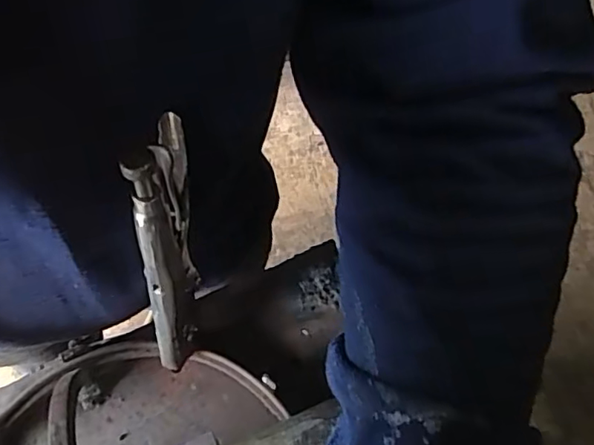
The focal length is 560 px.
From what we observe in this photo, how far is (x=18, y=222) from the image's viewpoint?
0.227 m

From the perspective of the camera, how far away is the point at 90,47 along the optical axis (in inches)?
7.22

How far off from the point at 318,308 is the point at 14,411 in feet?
0.655

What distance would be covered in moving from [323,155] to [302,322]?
1000 millimetres

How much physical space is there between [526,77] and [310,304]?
0.224 metres

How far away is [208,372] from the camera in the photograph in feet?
1.201

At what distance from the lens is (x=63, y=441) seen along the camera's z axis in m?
0.265

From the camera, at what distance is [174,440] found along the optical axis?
1.155 feet

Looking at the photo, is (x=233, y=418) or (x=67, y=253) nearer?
(x=67, y=253)

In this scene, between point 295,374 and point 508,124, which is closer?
point 508,124

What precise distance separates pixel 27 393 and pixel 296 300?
0.586 feet

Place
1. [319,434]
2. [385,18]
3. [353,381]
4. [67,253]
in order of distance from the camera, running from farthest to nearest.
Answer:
[319,434], [67,253], [353,381], [385,18]

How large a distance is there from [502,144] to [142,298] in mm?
218

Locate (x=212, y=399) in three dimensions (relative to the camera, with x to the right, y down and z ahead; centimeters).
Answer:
(-5.5, 11.5, 36.4)

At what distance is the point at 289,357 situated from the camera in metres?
0.373

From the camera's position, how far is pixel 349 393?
9.11 inches

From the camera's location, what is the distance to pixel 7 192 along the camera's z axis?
21.3 centimetres

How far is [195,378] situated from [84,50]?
24.1 cm

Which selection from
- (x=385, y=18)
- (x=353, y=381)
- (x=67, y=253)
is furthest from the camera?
(x=67, y=253)

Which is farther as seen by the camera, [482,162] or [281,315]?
[281,315]

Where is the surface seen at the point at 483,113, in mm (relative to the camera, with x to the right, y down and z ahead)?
(69, -40, 207)

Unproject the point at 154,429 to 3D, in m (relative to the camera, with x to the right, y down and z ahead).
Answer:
(-0.090, 0.131, 0.354)

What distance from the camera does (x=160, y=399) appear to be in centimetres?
36.1
